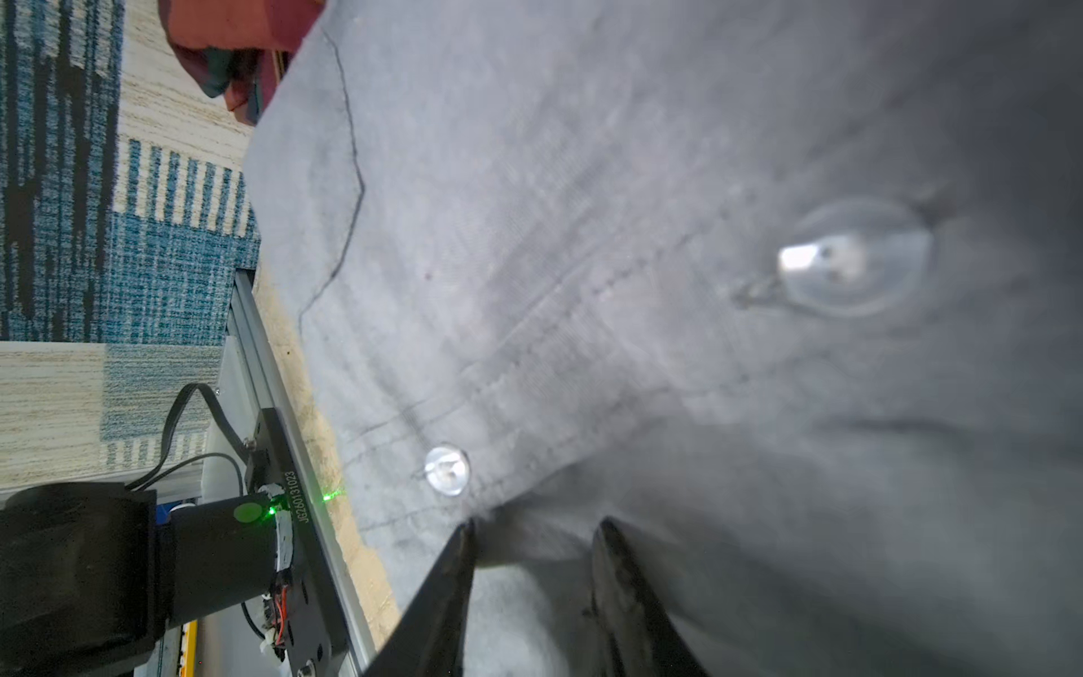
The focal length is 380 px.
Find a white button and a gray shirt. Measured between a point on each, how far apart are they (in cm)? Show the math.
White button: at (445, 461), depth ≈ 10.9 cm
Gray shirt: at (536, 181), depth ≈ 7.5 cm
Gap in the image plane ≈ 6.7 cm
Depth gap = 10.9 - 7.5 = 3.4 cm
Straight-line distance = √(gap in the image plane² + depth gap²) = √(6.7² + 3.4²) = 7.5 cm
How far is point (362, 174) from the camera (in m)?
0.108
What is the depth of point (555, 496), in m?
0.094
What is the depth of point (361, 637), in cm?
19.1
